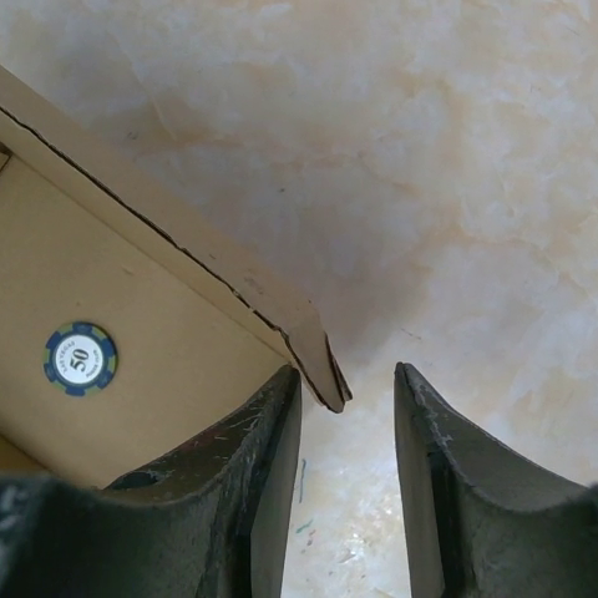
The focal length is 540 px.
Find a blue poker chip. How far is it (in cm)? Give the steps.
Pixel: (80, 361)
Edge pixels: (44, 358), (117, 358)
Span in pixels = 117 - 44 = 73 px
Actual span ≈ 4.1 cm
Distance = focal length · actual span / span in pixels = 540 · 4.1 / 73 = 30.3 cm
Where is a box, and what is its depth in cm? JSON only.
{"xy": [40, 243], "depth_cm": 29.3}
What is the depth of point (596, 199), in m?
0.29
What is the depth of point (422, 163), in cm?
29.3
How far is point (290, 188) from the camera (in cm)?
29.3
